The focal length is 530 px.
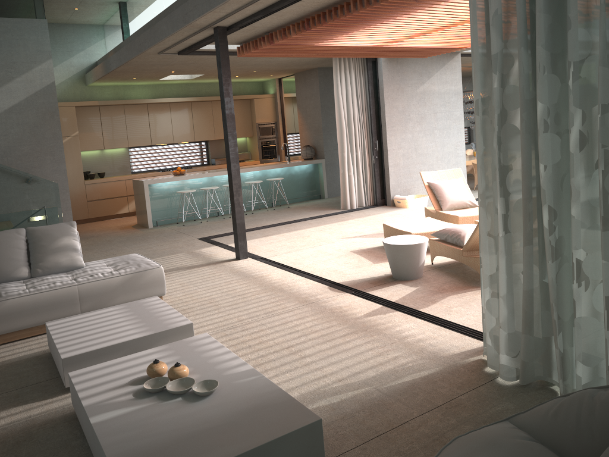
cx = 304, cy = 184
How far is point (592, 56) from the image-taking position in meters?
2.63

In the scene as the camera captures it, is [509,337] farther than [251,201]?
No

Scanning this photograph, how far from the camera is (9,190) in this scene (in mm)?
7468

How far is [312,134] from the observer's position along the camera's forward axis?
1226 cm

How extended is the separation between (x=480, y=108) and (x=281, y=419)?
204 centimetres

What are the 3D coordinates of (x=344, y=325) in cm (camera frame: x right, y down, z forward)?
(32, 114, 426)

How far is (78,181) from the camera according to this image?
11.1 meters

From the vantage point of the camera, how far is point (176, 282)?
5.97 m

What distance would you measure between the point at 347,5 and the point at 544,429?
466cm

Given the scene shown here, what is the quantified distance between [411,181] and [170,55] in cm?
516

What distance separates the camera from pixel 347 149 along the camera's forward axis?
10109 millimetres

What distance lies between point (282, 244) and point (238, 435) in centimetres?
524

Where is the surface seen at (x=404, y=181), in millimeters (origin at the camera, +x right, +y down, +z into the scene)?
(1981, -51, 10391)

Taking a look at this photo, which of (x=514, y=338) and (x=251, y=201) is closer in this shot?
(x=514, y=338)

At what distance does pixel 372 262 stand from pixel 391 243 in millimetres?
915

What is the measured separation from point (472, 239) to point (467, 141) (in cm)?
1426

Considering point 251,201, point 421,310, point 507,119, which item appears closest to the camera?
point 507,119

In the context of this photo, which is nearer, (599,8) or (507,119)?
(599,8)

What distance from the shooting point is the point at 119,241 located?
8754 millimetres

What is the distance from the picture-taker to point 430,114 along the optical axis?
35.1 ft

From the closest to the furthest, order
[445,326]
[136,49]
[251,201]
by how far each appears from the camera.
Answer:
1. [445,326]
2. [136,49]
3. [251,201]

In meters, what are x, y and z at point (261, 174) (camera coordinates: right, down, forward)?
(-0.93, -0.22, 11.30)

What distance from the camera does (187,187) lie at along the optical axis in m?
10.4
